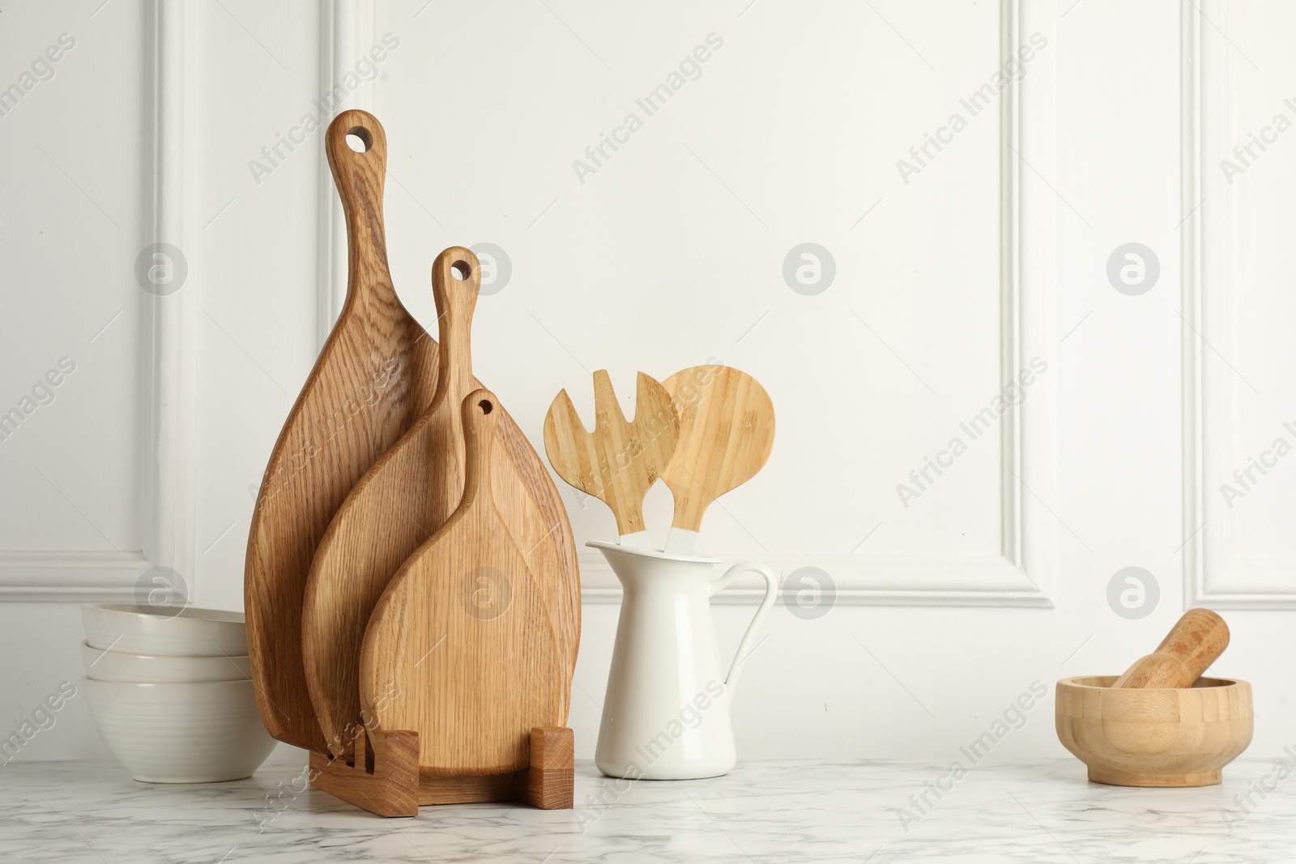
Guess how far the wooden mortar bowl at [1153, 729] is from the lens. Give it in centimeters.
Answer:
Its depth is about 102.5 centimeters.
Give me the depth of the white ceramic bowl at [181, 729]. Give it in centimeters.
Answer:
About 102.3 centimeters.
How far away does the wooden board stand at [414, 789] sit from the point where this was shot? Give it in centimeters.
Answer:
Estimated at 94.4 centimeters.
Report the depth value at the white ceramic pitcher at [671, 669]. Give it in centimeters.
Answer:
Depth: 106.5 centimeters.
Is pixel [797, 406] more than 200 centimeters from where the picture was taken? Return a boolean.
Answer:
false
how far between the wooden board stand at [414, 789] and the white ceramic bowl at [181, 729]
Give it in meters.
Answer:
Close to 0.192 meters.
